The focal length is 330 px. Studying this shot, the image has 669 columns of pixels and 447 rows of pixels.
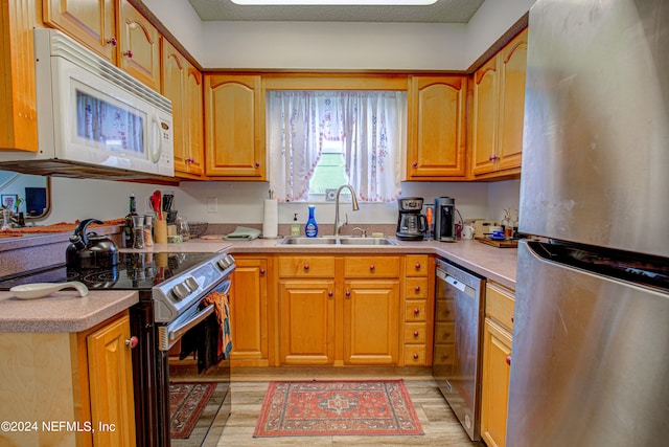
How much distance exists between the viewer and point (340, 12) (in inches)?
91.4

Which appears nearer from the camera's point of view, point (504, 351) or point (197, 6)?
point (504, 351)

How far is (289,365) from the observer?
7.22 ft

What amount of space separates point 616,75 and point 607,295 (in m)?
0.37

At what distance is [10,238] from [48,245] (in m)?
0.14

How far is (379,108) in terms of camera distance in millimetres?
2693

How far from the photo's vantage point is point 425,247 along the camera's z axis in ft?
7.04

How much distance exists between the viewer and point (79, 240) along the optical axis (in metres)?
1.34

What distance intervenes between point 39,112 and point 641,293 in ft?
5.22

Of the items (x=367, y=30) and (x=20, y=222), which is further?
(x=367, y=30)

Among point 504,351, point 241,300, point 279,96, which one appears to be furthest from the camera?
point 279,96

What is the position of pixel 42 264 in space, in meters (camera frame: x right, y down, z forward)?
(-1.22, 0.17, 1.37)

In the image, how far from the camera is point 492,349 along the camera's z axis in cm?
142

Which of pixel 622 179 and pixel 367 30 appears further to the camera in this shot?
pixel 367 30

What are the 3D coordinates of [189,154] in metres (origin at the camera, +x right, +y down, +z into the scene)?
(-1.00, -0.47, 2.25)

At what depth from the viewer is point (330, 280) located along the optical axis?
2170 millimetres

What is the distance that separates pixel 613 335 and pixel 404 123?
2367 millimetres

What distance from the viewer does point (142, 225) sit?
75.9 inches

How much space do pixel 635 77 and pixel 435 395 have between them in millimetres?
2013

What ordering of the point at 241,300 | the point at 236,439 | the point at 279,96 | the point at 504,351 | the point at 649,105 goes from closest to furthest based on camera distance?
the point at 649,105 → the point at 504,351 → the point at 236,439 → the point at 241,300 → the point at 279,96

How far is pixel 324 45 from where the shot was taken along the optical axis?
8.05 ft

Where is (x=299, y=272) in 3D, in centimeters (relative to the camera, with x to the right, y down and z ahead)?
(-23, 32, 216)

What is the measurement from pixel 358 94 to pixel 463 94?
81 centimetres
